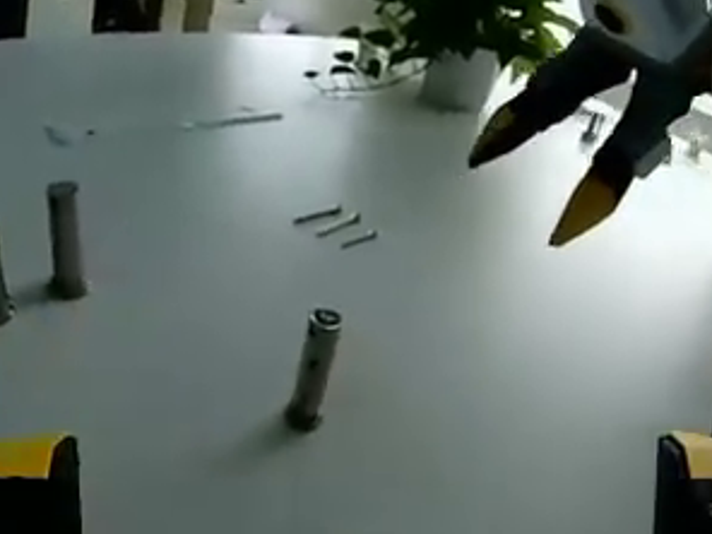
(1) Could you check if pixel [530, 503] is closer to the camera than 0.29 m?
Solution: Yes.
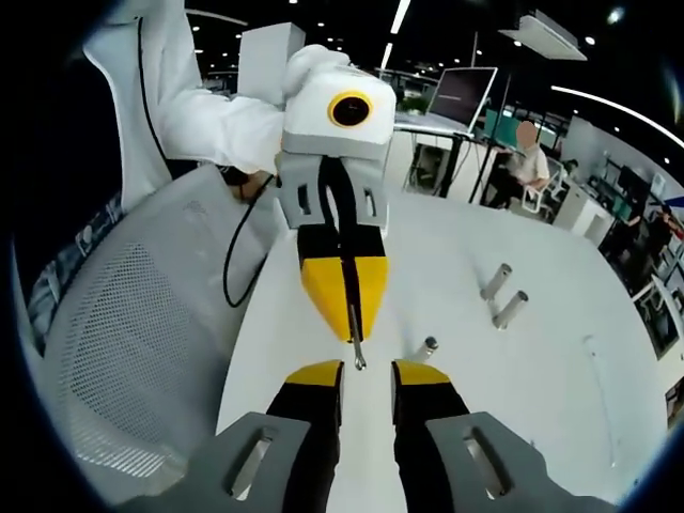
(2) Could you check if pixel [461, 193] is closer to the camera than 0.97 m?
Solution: No.
